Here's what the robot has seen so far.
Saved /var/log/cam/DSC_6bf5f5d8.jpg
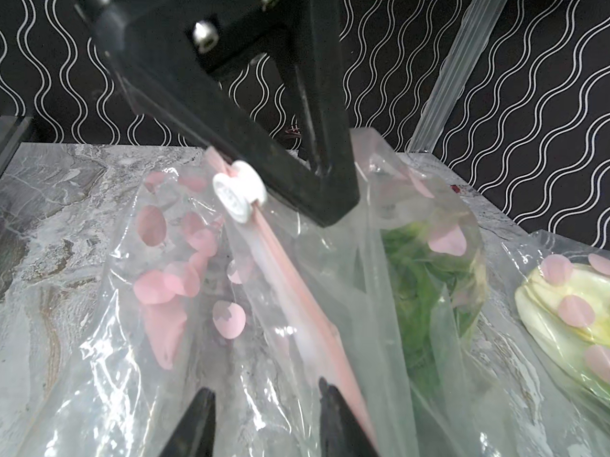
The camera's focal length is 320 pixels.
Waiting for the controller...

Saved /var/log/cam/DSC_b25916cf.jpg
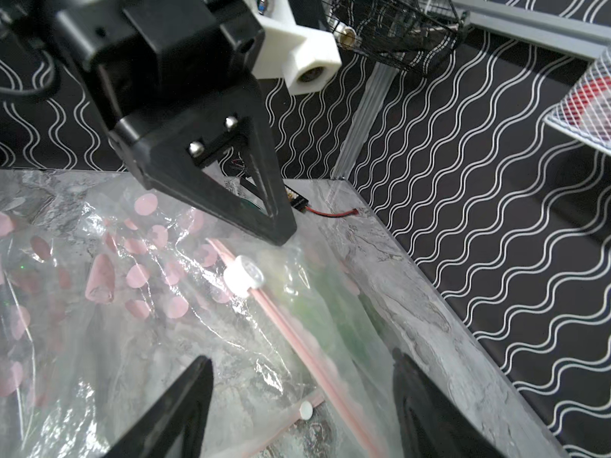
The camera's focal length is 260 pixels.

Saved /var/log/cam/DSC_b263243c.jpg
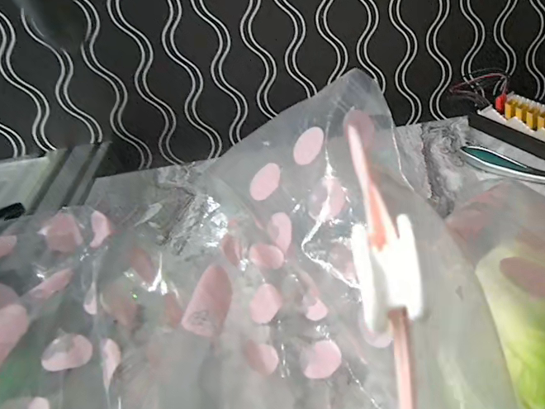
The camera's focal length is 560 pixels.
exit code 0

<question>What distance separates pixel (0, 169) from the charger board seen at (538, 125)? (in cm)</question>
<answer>58.3</answer>
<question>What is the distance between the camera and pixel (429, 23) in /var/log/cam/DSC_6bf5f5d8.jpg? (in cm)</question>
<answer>58.6</answer>
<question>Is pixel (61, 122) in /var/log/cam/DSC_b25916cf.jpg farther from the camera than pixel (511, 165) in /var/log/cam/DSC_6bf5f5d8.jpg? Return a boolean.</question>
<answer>false</answer>
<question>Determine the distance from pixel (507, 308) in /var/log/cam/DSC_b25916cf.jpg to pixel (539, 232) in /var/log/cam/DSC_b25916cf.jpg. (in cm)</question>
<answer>13.4</answer>
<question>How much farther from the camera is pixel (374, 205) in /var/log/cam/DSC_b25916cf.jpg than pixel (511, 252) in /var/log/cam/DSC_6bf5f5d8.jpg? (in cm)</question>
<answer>31.0</answer>
